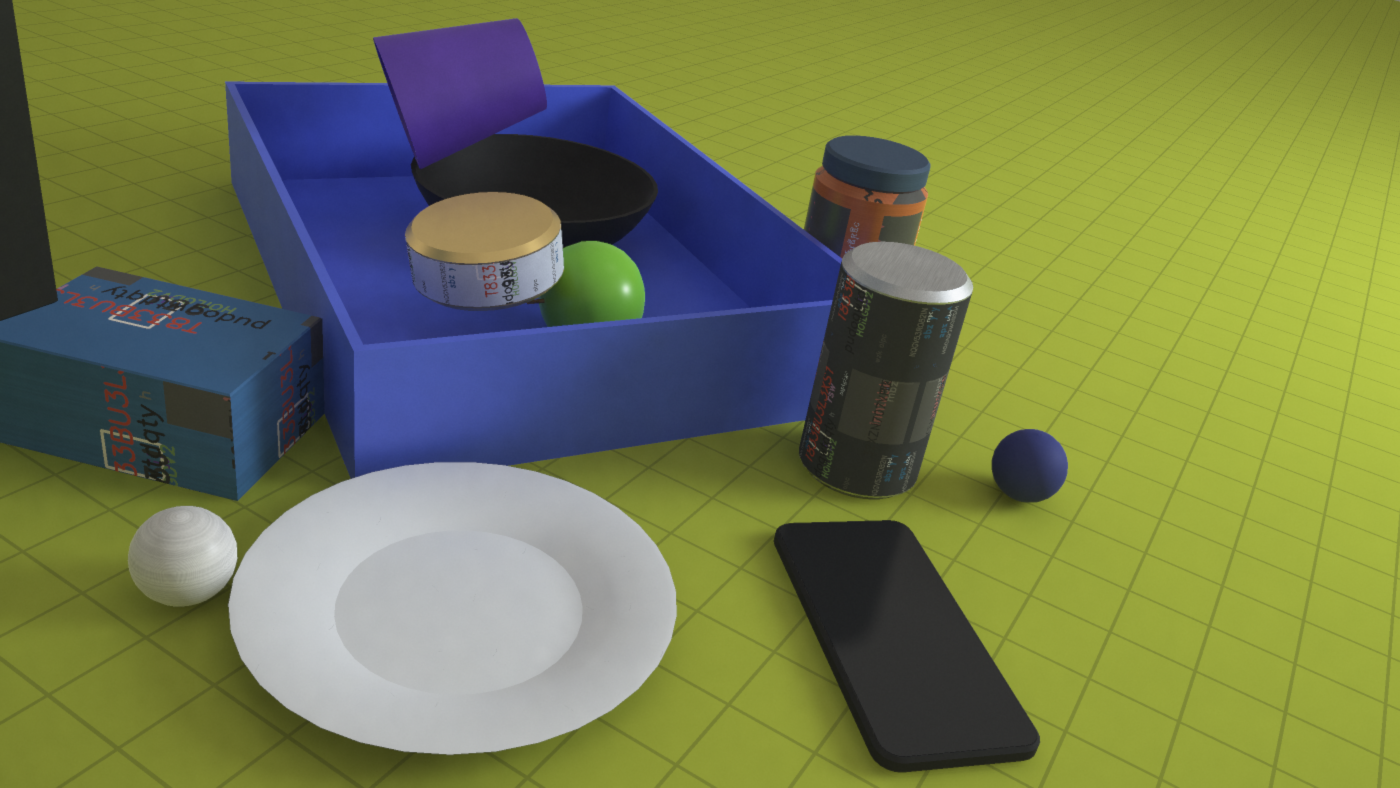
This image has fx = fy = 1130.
Query: The plate near (452, 608) is how far from the camera, in metres? Format: JSON
Result: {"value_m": 0.471}
Query: The can near (485, 251) is how far from the camera, in metres? Format: JSON
Result: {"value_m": 0.591}
Query: The box near (161, 381) is how far from the camera, in metres? Format: JSON
Result: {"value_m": 0.491}
